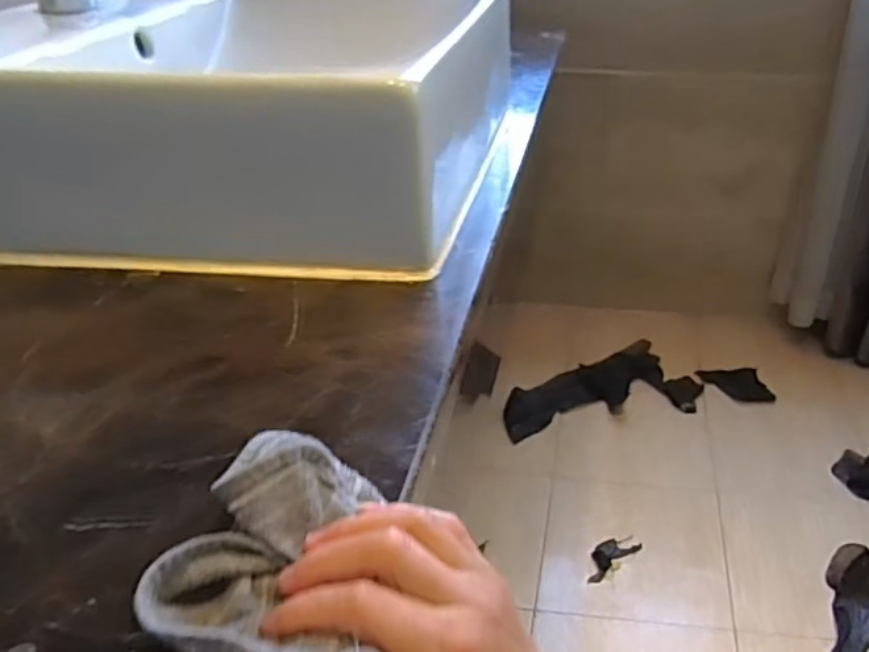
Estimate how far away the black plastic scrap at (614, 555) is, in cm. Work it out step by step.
Opposite edges: (587, 582), (638, 542)
True span: about 10.1 cm
Span in pixels = sqrt((638 - 587)^2 + (582 - 542)^2) = 65 px
Focal length: about 740 px
Distance from the camera = focal length * true span / span in pixels = 740 * 10.1 / 65 = 115.0 cm
